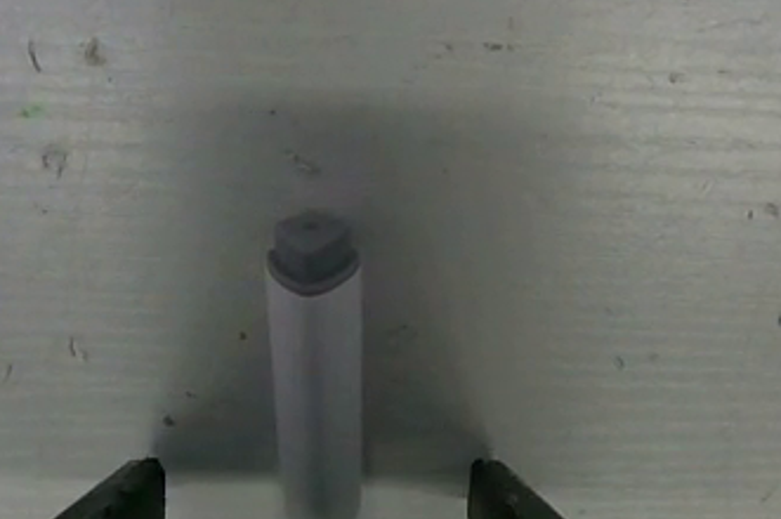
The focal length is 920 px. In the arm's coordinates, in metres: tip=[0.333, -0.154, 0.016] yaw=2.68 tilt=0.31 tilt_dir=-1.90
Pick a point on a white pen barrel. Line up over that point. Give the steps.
White pen barrel: at (314, 414)
Spot straight below the gripper: (329, 475)
Offset right in the image ≈ -0.002 m
Offset up in the image ≈ 0.013 m
Image right, in the arm's axes = (cos(yaw), sin(yaw)) = (cos(2.68), sin(2.68)) = (-0.895, 0.445)
Image up, in the arm's axes = (-sin(yaw), cos(yaw)) = (-0.445, -0.895)
Move = offset right × image right + offset up × image up = -0.002 × (-0.895, 0.445) + 0.013 × (-0.445, -0.895) = (-0.004, -0.013) m
New position = tip + move = (0.333, -0.154) + (-0.004, -0.013) = (0.329, -0.167) m
Length of the move = √((-0.004)² + (-0.013)²) = 0.014 m
Lined up to begin with (within 0.02 m)? 0.014 < 0.02, so yes
